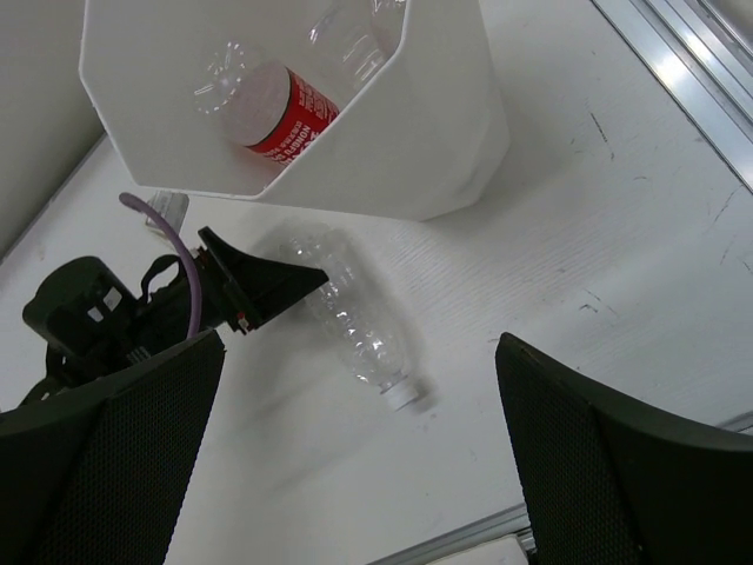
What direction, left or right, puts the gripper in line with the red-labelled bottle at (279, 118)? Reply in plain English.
My answer: left.
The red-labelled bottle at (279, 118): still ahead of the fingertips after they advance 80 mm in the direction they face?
yes
